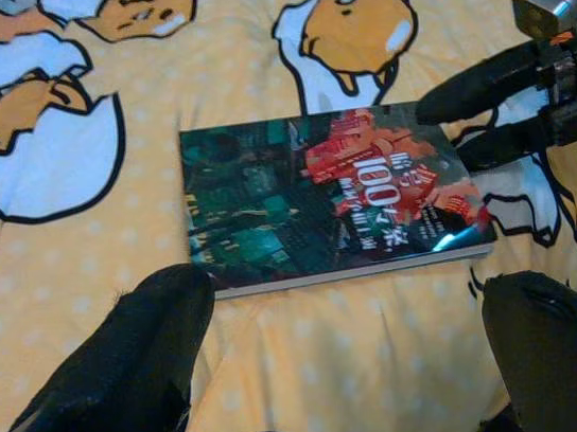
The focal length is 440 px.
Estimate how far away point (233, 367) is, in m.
0.25
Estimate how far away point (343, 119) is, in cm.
34.1
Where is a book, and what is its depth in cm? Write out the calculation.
Location: (363, 192)
Opposite edges: (188, 217), (466, 174)
Size in pixels = √((466 − 188)² + (217 − 174)²) = 281 px
Physical size ≈ 20.0 cm
Distance from the camera = focal length × physical size / size in pixels = 440 × 20.0 / 281 = 31.3 cm
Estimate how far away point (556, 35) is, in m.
0.24
